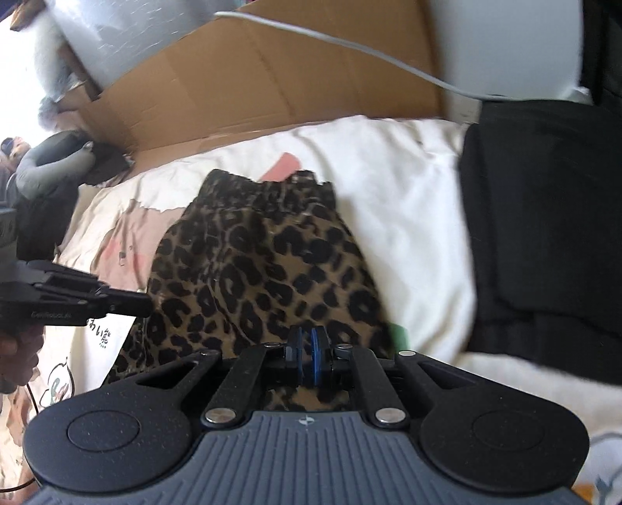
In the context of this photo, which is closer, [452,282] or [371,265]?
[452,282]

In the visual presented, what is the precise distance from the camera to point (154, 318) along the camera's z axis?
0.801 feet

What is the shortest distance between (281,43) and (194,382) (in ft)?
1.336

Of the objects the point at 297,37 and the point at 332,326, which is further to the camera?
the point at 297,37

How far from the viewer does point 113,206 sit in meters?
0.469

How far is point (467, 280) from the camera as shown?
0.188m

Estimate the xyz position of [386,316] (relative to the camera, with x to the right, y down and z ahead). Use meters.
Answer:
(0.052, 0.037, 0.202)

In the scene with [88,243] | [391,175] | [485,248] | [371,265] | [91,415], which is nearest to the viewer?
[91,415]

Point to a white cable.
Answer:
(350, 45)

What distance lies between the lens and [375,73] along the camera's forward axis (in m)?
0.302

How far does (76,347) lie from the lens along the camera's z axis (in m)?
0.299

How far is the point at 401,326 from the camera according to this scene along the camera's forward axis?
195 mm

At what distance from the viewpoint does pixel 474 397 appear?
0.058 meters

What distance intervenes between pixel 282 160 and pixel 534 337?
338mm

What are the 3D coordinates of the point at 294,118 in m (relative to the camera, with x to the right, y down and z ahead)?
(-0.031, -0.235, 0.419)

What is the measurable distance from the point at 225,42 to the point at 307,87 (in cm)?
15.0

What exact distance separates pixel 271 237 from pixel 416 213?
0.429 ft

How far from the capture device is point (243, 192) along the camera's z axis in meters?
0.276
